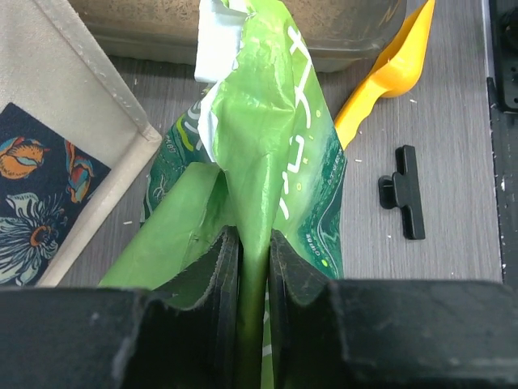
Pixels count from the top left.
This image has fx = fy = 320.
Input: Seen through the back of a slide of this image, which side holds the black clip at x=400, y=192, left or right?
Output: Left
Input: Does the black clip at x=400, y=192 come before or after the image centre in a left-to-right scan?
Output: After
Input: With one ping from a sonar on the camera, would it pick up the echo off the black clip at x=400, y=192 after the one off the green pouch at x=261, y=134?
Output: Yes
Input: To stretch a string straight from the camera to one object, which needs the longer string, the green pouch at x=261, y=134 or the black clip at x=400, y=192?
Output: The black clip
